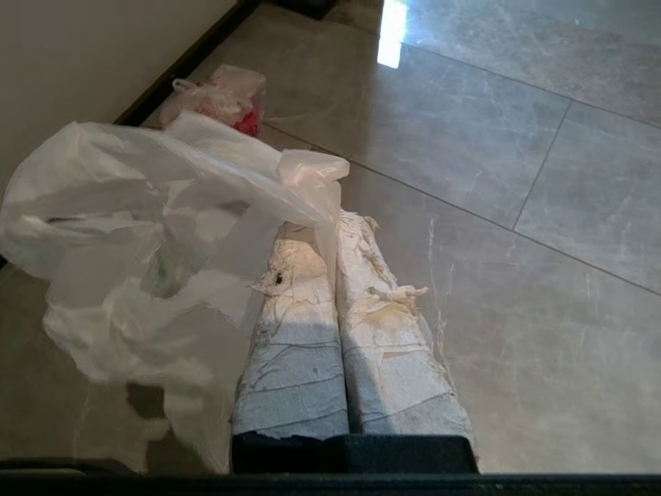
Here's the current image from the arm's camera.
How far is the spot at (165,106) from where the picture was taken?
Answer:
0.84 m
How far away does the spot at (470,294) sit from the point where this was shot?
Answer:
0.76 m
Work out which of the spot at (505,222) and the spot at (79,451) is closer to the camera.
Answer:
the spot at (79,451)
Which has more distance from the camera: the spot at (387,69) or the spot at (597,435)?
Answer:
the spot at (387,69)
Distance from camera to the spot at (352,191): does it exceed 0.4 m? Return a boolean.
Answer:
true
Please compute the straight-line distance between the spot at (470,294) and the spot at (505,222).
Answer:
0.16 m
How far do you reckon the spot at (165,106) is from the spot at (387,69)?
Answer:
0.50 m
